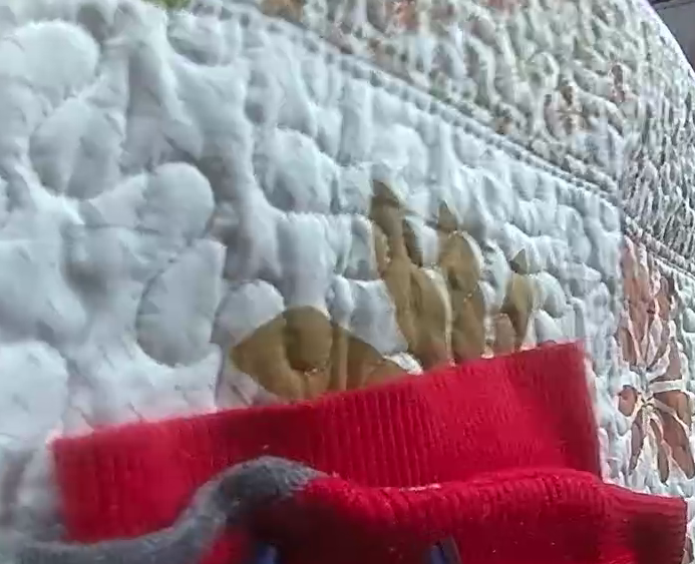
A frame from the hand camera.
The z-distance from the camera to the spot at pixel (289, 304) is 5.8 inches.
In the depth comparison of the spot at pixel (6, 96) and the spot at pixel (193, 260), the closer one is the spot at pixel (6, 96).
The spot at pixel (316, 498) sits 4.9 inches from the camera.
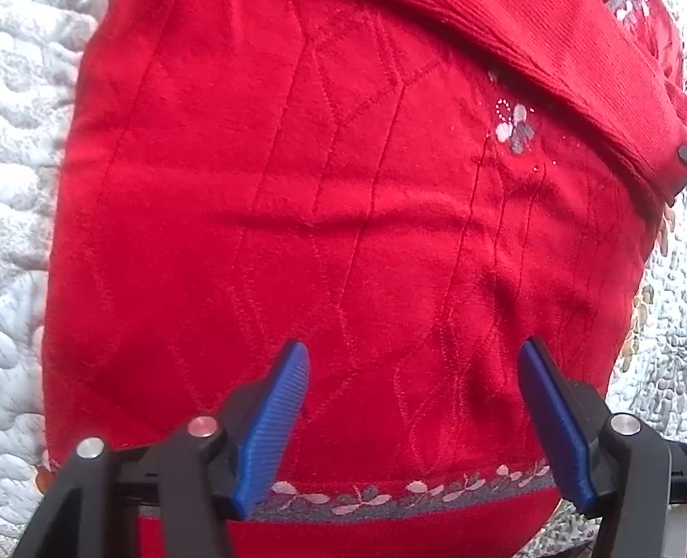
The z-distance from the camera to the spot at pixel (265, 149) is 6.2 inches.
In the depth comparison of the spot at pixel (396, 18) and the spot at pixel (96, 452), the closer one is the spot at pixel (96, 452).
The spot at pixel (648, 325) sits 14.0 inches from the camera.
